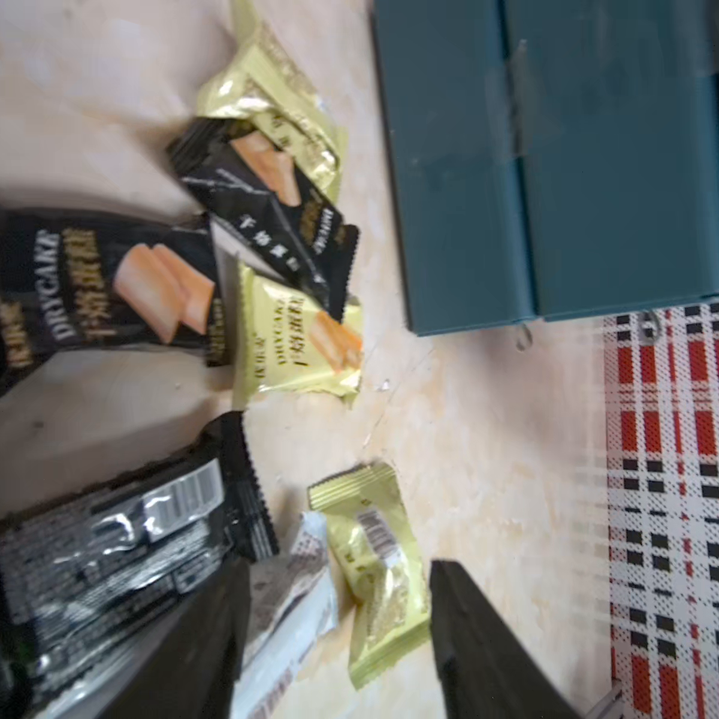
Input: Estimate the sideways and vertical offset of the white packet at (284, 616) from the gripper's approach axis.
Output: Left 1.8 centimetres, down 5.1 centimetres.
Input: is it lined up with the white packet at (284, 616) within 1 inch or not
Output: No.
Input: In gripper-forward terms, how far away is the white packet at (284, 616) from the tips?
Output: ~2.5 centimetres.
